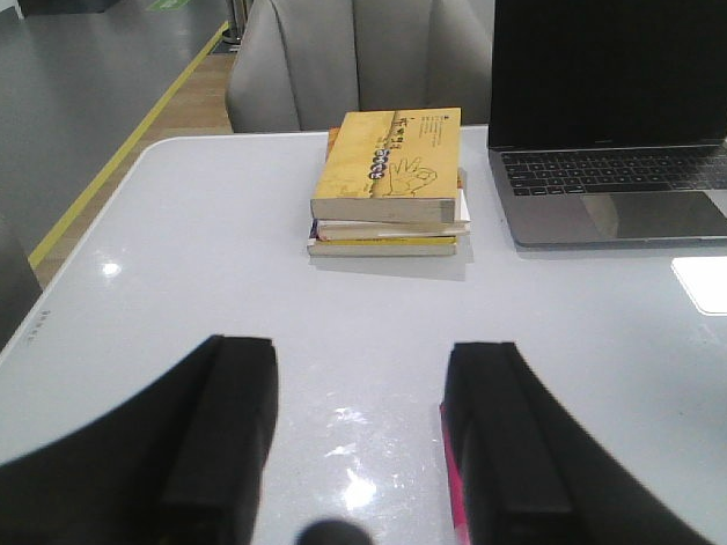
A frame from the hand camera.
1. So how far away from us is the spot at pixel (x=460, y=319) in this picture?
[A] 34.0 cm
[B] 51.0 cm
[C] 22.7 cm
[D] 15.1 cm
[B] 51.0 cm
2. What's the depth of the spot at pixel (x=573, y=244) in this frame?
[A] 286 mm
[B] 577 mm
[B] 577 mm
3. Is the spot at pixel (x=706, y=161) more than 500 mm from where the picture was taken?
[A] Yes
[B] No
[A] Yes
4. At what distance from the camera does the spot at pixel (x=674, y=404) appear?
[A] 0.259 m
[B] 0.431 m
[B] 0.431 m
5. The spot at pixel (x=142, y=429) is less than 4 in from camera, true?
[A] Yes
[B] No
[A] Yes
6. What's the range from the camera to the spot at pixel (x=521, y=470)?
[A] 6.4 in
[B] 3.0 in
[B] 3.0 in
